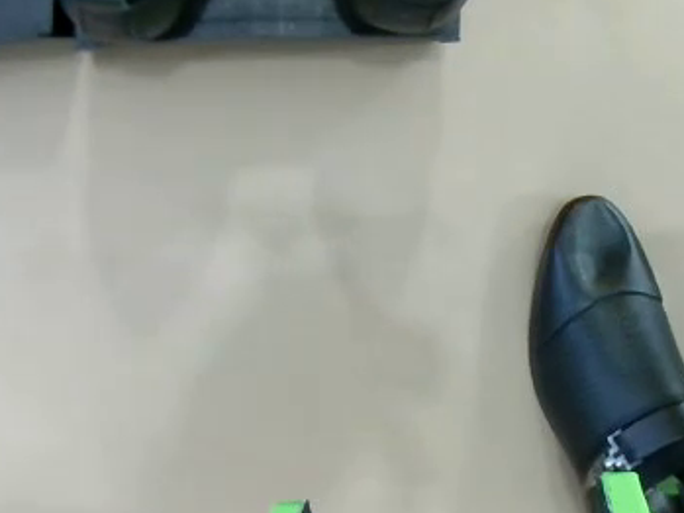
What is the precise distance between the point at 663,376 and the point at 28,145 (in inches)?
16.43

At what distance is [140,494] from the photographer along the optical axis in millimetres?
426

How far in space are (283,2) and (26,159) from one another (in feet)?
0.621

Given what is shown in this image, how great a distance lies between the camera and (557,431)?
43.5 centimetres

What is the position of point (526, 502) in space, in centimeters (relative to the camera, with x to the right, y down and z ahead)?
(12.2, 16.6, 44.9)

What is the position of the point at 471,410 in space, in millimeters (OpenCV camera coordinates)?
(83, 99, 447)

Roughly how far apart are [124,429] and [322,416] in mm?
126

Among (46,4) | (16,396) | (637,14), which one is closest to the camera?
(46,4)

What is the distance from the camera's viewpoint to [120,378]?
42.7cm

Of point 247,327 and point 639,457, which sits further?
point 247,327

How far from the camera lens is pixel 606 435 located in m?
0.391

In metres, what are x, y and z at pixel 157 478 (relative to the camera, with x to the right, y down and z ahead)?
(-0.120, 0.137, 0.428)

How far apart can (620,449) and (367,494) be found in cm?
16.3

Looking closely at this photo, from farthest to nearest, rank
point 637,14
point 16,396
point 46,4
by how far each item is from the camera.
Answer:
point 637,14 → point 16,396 → point 46,4

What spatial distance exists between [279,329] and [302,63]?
0.545ft

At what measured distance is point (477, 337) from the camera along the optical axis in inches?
17.60

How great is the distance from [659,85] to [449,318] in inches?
8.86

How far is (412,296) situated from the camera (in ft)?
1.456

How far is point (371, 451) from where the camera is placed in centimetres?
44.0

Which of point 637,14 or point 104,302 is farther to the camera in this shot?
point 637,14

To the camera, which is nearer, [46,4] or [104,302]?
[46,4]

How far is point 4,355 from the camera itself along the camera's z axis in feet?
1.378

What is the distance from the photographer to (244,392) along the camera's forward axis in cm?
43.3
